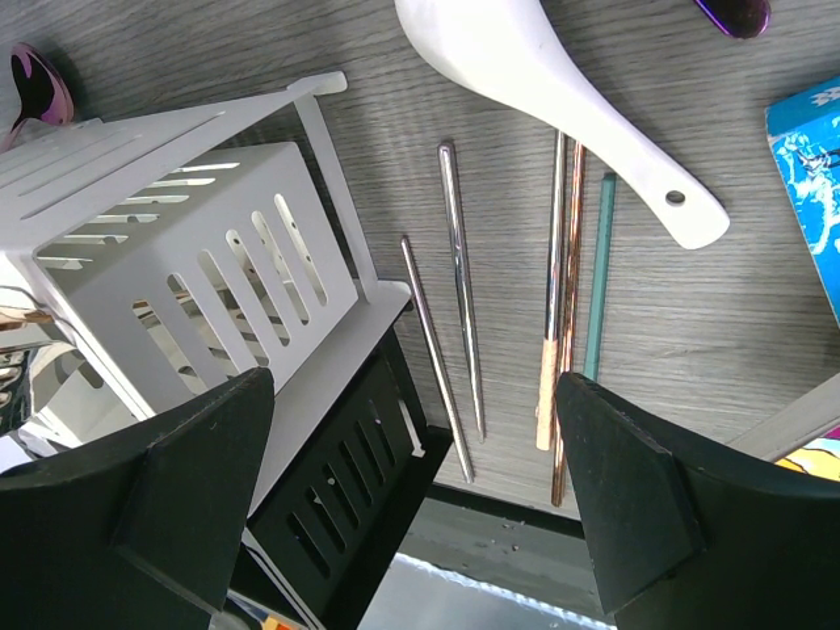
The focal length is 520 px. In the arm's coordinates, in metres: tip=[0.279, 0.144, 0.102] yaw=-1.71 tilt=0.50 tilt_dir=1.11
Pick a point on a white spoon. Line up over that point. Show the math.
White spoon: at (496, 46)
Where the gripper would land: (515, 232)
Gap right in the image ≈ -0.007 m
Gap up in the image ≈ 0.072 m
Image right, in the arm's axes = (cos(yaw), sin(yaw)) = (cos(-1.71), sin(-1.71)) = (-0.139, -0.990)
Image up, in the arm's axes = (-sin(yaw), cos(yaw)) = (0.990, -0.139)
Move = gap right × image right + gap up × image up = -0.007 × (-0.139, -0.990) + 0.072 × (0.990, -0.139) = (0.072, -0.003) m
Target = tip + move = (0.279, 0.144) + (0.072, -0.003) = (0.351, 0.141) m
Length of the move = √(0.072² + (-0.003)²) = 0.072 m
Lined up already (within 0.02 m)? 0.072 ≥ 0.02, so no
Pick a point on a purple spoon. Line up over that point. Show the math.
Purple spoon: at (45, 95)
Where the gripper would land: (515, 232)
Gap right in the image ≈ -0.261 m
Gap up in the image ≈ 0.018 m
Image right, in the arm's axes = (cos(yaw), sin(yaw)) = (cos(-1.71), sin(-1.71)) = (-0.139, -0.990)
Image up, in the arm's axes = (-sin(yaw), cos(yaw)) = (0.990, -0.139)
Move = gap right × image right + gap up × image up = -0.261 × (-0.139, -0.990) + 0.018 × (0.990, -0.139) = (0.054, 0.256) m
Target = tip + move = (0.279, 0.144) + (0.054, 0.256) = (0.333, 0.400) m
Length of the move = √(0.054² + 0.256²) = 0.262 m
Lined up already (within 0.02 m)? 0.262 ≥ 0.02, so no
